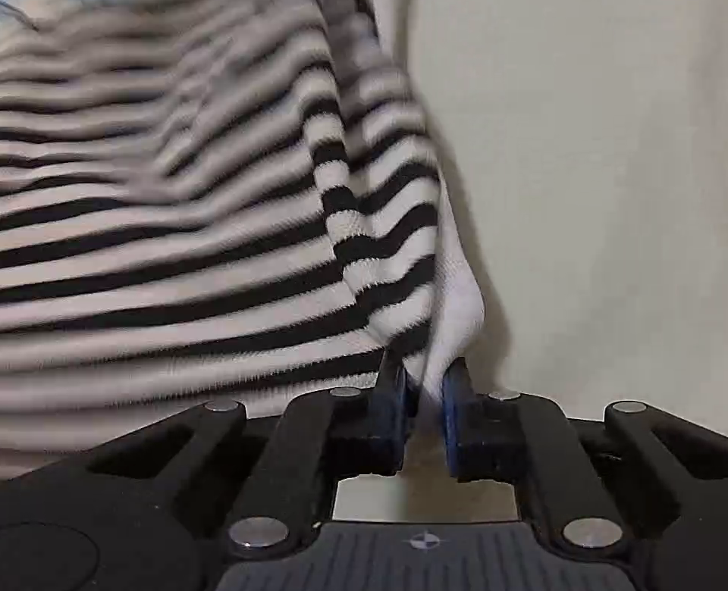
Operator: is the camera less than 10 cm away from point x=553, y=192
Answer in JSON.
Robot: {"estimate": false}
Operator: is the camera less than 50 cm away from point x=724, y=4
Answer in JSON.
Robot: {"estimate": true}
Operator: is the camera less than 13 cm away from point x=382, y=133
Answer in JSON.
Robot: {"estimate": false}
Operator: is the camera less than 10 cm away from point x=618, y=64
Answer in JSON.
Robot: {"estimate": false}
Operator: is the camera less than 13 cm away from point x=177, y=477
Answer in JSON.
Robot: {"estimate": true}
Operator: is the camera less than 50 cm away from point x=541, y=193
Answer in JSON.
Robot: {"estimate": true}
